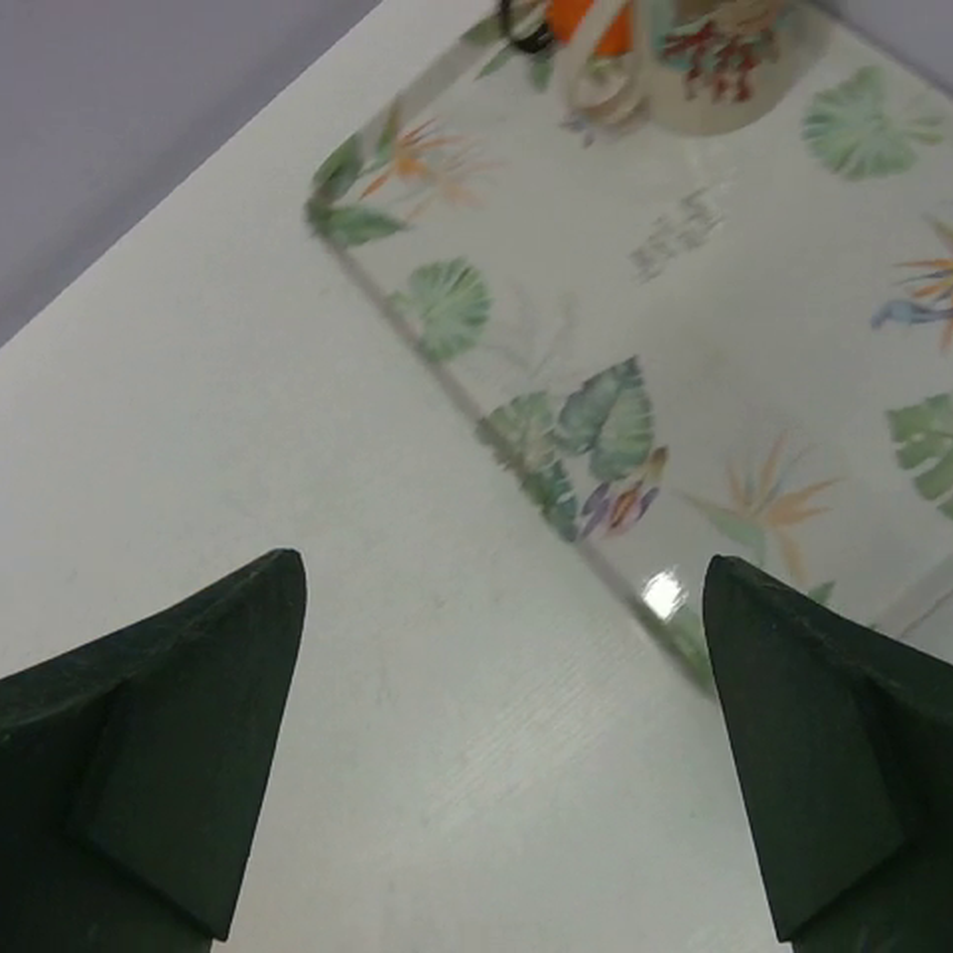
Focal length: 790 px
Operator: How far am I from the floral tray at pixel (828,342), measured at the fingertips? I need it in meters. No need to be exact. Reply in plain English.
Robot: The Euclidean distance from the gripper fingertips to the floral tray at pixel (828,342) is 0.31m.
Operator: how far is the mug at pixel (709,60) in front of gripper along the direction its pointing
I need it in meters. No need to be exact. Reply in plain English.
Robot: The forward distance from the fingertips along the approach axis to the mug at pixel (709,60) is 0.35m.
Operator: how far is the mug at pixel (709,60) off the gripper centerline, left or right? I need it in meters. No need to be exact. Reply in plain English.
Robot: The left-right offset of the mug at pixel (709,60) with respect to the end effector is 0.10m to the right.
